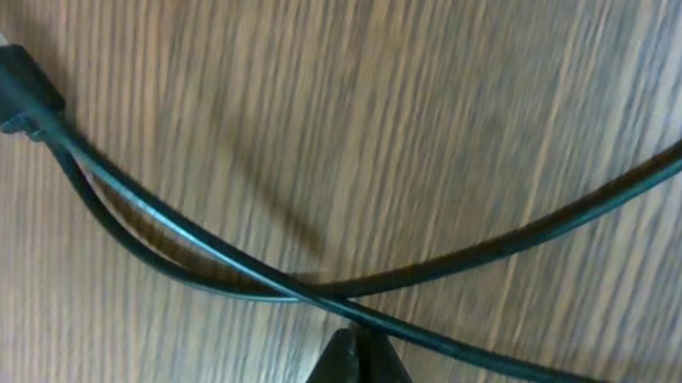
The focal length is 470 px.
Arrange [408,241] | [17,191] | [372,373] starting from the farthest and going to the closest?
[17,191] → [408,241] → [372,373]

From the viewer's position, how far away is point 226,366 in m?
0.11

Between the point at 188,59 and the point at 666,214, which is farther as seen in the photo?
the point at 188,59

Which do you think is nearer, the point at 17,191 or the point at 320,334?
the point at 320,334

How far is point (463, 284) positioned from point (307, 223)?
0.04 meters

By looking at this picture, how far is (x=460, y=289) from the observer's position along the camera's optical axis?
0.09 metres

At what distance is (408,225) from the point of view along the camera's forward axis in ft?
0.31

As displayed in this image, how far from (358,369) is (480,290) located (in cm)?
2.8

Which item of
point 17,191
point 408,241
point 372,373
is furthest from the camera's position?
point 17,191

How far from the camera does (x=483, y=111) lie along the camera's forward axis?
8.9 cm

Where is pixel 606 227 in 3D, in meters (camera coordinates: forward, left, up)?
(0.083, -0.049, -0.007)

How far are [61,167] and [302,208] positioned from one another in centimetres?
6.5

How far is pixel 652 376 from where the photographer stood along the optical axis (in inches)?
3.26

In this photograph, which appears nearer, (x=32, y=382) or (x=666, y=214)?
(x=666, y=214)

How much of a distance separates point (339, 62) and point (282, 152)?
0.02 m

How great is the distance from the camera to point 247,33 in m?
0.10

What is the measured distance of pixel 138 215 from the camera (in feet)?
0.38

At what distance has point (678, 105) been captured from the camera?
78mm

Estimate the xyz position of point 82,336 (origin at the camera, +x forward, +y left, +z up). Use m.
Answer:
(0.125, 0.067, -0.038)

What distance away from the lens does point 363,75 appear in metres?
0.10

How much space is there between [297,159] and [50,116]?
6.2 centimetres

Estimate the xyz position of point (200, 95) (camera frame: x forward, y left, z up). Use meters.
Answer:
(0.108, 0.032, 0.022)
